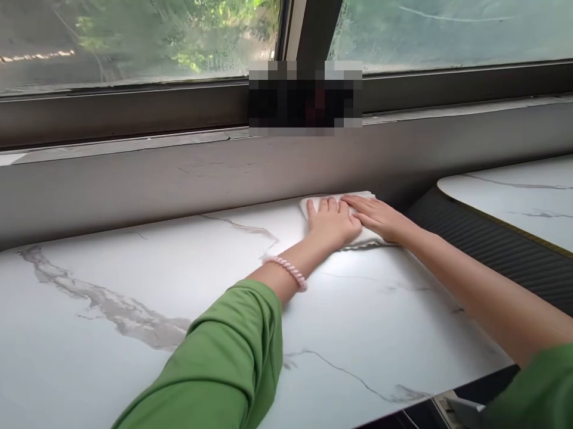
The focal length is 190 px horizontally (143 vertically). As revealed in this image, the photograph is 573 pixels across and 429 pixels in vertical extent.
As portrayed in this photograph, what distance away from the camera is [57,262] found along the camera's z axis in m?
0.237

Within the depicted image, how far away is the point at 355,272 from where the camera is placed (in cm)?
32.8

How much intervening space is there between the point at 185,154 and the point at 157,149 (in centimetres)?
4.1

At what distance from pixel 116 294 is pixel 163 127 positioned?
0.388 metres

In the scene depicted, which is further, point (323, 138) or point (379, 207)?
point (379, 207)

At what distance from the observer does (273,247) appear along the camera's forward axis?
346 mm

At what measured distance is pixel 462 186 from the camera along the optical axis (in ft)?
1.961

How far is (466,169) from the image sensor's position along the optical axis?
24.23 inches

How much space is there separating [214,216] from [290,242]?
0.176m

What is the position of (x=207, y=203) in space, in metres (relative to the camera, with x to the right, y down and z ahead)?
(-0.167, -0.031, 0.381)

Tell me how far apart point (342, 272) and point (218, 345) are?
0.229 meters

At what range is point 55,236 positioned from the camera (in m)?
0.266

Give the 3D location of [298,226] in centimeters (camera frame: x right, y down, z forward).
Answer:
(1.8, 3.3, 39.7)

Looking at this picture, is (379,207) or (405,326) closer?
(405,326)

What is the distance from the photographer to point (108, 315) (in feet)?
0.657

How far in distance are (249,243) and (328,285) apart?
0.489 feet

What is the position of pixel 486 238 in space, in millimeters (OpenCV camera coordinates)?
(418, 72, 549)

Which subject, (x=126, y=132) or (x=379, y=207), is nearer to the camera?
(x=126, y=132)

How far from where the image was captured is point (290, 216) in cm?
42.3

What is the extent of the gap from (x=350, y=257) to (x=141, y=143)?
16.43 inches

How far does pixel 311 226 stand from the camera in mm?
365
